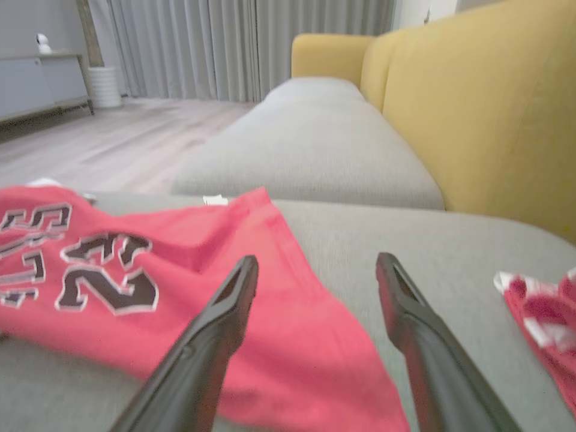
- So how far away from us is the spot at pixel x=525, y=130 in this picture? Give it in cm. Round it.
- approx. 43 cm
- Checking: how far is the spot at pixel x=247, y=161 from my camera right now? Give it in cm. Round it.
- approx. 61 cm
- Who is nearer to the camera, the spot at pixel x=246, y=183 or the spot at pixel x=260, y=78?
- the spot at pixel x=246, y=183
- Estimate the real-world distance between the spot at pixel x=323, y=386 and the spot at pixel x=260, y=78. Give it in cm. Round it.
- approx. 363 cm
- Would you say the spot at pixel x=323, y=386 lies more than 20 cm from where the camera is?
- no
